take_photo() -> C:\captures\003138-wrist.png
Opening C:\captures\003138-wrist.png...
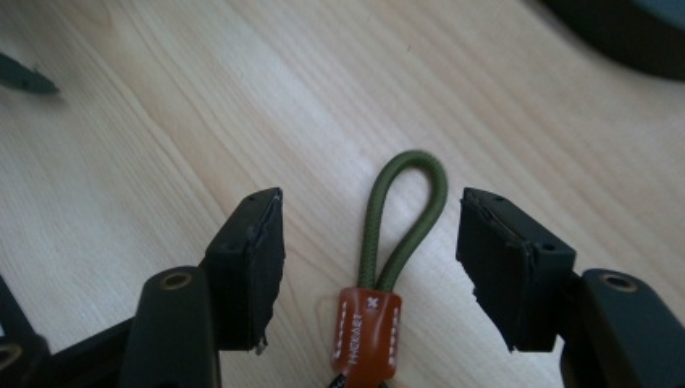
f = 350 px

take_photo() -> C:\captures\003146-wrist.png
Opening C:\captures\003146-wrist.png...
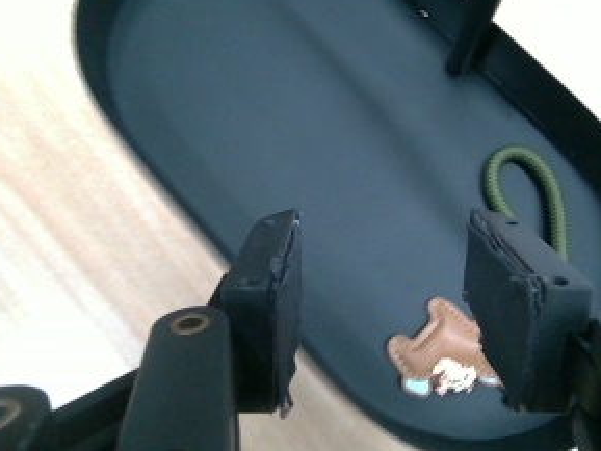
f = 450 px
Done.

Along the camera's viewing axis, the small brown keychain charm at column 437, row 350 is 191 mm out.
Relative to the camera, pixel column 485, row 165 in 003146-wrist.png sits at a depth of 206 mm.
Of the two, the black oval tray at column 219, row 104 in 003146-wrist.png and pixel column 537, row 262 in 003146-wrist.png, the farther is the black oval tray at column 219, row 104 in 003146-wrist.png.
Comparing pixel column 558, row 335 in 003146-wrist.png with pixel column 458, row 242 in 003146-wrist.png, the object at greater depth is pixel column 458, row 242 in 003146-wrist.png.
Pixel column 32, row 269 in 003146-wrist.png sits 218 mm from the camera.
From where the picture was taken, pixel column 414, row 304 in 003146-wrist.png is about 197 mm away.
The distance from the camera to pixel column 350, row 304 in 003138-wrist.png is 138 mm.
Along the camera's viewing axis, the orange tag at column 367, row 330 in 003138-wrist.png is 136 mm out.
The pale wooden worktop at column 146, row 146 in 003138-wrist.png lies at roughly 164 mm from the camera.
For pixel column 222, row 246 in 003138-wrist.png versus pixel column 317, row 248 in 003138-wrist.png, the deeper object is pixel column 317, row 248 in 003138-wrist.png.
